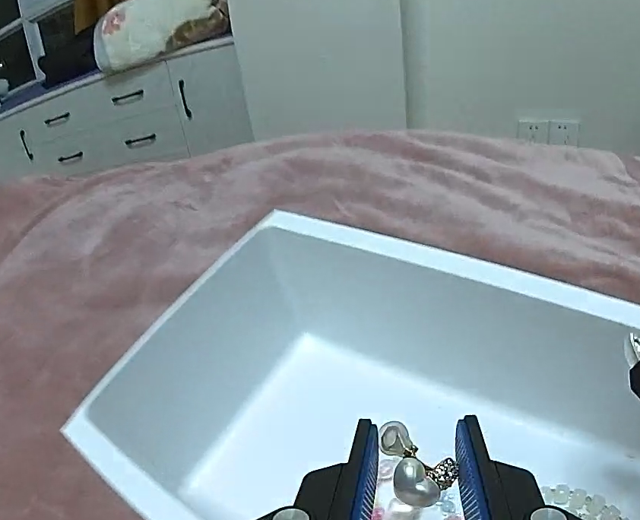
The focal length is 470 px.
Q1. Say the depth of the spot at pixel (404, 164). Answer in centimetres. Just the number.
A1. 47.5

Q2. How far away from the viewer does the spot at pixel (312, 341) sit, in centimetres? Just the number.
A2. 33.5

Q3. Tell me the distance from the viewpoint to the spot at pixel (337, 433). Answer in centimetres. Just the number.
A3. 27.3

Q4. Which would the camera see as farther away: the spot at pixel (148, 404) or the spot at pixel (279, 299)?
A4. spot at pixel (279, 299)

Q5. Judging by depth only, is the spot at pixel (474, 211) nearer to the viewer than the spot at pixel (523, 379)?
A5. No.

Q6. How long would a straight line from the spot at pixel (404, 164) to the spot at pixel (279, 299) be, in centimetres? Just the number.
A6. 23.4

